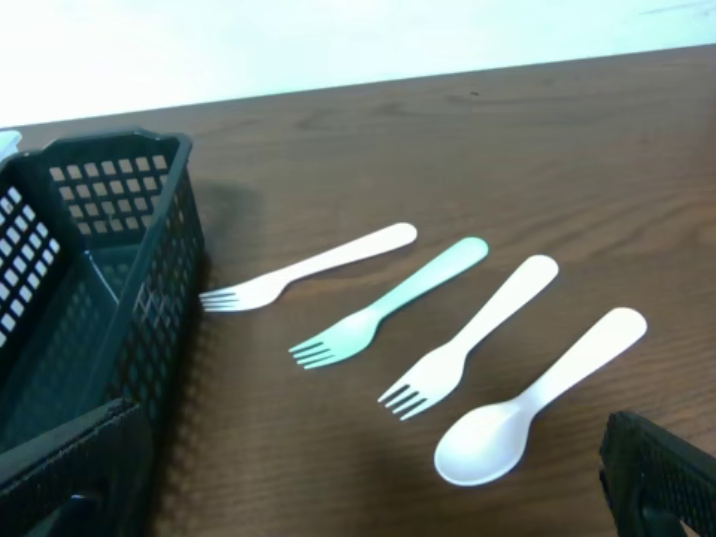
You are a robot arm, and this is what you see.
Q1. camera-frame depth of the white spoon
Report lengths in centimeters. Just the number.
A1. 25.2

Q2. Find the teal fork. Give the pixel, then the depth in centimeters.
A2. x=391, y=303, 31.3 cm

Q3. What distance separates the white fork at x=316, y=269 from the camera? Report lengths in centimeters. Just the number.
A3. 34.4

